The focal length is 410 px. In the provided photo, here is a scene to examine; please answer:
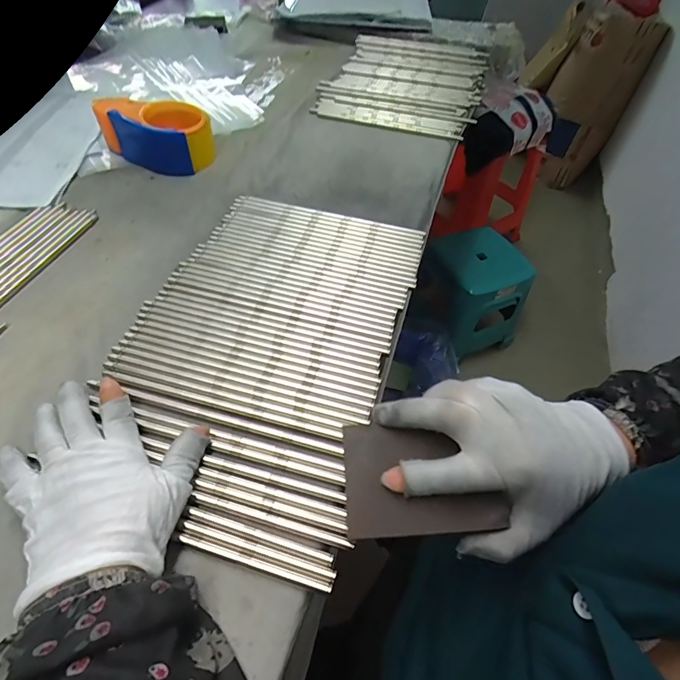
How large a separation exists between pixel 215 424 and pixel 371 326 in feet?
0.524

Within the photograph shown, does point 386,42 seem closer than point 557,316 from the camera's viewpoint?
Yes

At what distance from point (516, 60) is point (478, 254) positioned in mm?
470

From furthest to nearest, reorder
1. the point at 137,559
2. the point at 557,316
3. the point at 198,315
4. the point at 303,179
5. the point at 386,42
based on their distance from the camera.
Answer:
the point at 557,316
the point at 386,42
the point at 303,179
the point at 198,315
the point at 137,559

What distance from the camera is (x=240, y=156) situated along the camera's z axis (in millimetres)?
554

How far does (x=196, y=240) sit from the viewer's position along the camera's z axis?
1.458ft

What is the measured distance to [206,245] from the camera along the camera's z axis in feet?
1.440

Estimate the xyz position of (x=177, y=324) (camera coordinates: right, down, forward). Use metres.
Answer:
(-0.149, -0.014, 0.370)

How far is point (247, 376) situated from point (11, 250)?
0.998 ft

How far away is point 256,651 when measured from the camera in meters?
0.230

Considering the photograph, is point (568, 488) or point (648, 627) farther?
point (568, 488)

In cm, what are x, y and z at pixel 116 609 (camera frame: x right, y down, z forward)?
(-10.4, 12.5, 18.8)

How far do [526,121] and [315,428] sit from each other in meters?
1.362

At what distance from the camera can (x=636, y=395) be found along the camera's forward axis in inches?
10.71

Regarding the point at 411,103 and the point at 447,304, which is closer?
the point at 411,103

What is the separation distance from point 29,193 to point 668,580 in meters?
0.650

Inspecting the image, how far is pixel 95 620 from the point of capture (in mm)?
183

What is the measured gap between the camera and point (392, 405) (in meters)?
0.261

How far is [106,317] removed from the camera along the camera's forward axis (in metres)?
0.374

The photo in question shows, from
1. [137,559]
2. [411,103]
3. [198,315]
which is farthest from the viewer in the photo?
[411,103]

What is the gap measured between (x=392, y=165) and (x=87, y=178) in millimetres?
394

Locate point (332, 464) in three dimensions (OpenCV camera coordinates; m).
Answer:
(-0.005, 0.090, 0.292)

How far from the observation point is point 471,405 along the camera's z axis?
24.2 cm
